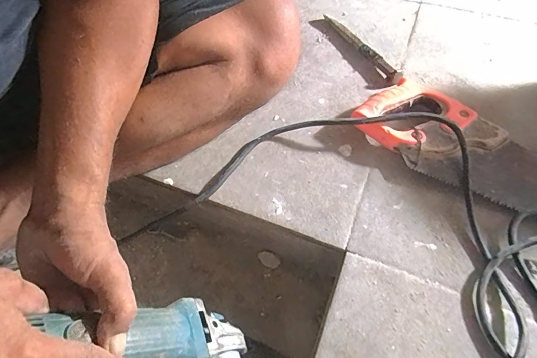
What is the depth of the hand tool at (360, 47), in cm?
58.9
